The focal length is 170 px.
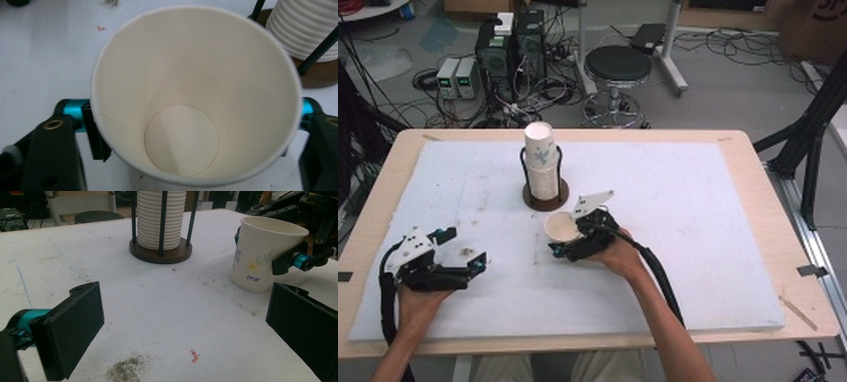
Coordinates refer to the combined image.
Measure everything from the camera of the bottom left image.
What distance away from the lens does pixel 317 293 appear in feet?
0.796

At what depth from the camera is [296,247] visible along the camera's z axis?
7.43 inches

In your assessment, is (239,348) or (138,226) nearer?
(239,348)

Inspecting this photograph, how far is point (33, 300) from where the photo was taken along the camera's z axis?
0.577 feet

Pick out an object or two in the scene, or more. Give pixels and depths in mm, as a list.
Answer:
- small orange fleck (195, 356): 143 mm
- stand (162, 255): 260 mm
- flowered cup (260, 255): 197 mm

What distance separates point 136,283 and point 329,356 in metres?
0.186

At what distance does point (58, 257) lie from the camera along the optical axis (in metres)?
0.251

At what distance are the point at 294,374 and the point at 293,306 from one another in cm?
10.0

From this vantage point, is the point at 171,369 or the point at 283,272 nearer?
the point at 171,369

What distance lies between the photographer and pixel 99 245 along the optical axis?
296 mm

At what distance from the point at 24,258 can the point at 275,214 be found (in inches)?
13.79

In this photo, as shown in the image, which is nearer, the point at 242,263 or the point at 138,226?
the point at 242,263

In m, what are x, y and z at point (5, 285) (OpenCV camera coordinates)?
(-0.181, -0.001, 0.190)

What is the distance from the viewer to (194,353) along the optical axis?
0.145 m

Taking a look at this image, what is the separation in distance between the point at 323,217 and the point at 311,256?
62 mm

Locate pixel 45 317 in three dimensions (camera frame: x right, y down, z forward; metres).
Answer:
(-0.042, 0.010, 0.058)

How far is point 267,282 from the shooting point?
220 millimetres

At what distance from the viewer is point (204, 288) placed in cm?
22.3
